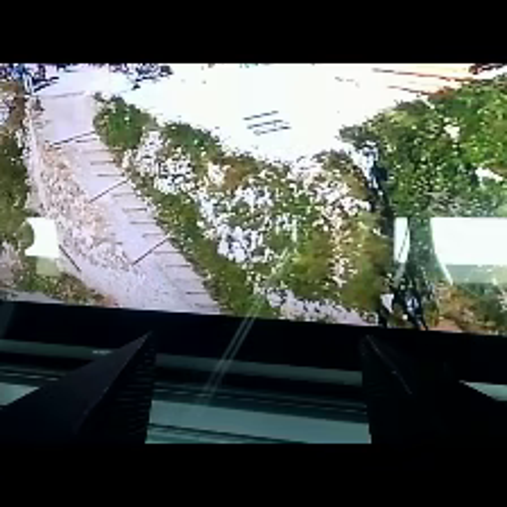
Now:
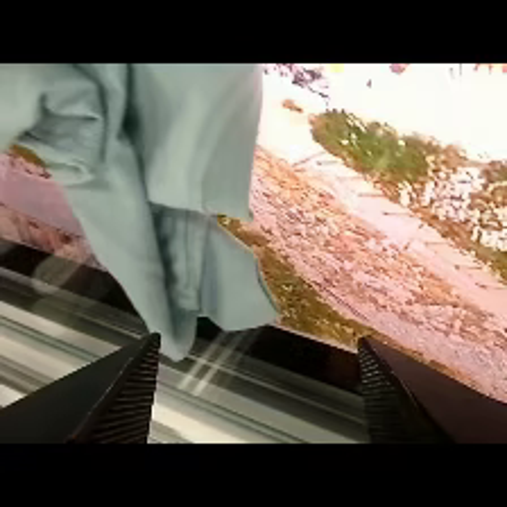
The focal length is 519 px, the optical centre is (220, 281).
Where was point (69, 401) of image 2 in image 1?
on the gripper
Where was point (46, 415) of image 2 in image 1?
on the gripper
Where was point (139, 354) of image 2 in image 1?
on the gripper
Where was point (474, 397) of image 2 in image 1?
on the gripper
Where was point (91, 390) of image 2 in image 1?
on the gripper
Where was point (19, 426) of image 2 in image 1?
on the gripper
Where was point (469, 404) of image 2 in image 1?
on the gripper
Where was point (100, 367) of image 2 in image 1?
on the gripper
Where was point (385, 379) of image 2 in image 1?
on the gripper
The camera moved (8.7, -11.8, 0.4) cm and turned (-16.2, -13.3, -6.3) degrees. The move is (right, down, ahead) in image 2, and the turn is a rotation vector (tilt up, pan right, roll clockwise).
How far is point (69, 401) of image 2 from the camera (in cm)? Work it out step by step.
Match in image 1: it moves with the camera, so can't triangulate
Depth by eye ≈ 12.1 cm
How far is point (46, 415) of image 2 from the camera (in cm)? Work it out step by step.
Match in image 1: it moves with the camera, so can't triangulate
Depth by eye ≈ 11.3 cm
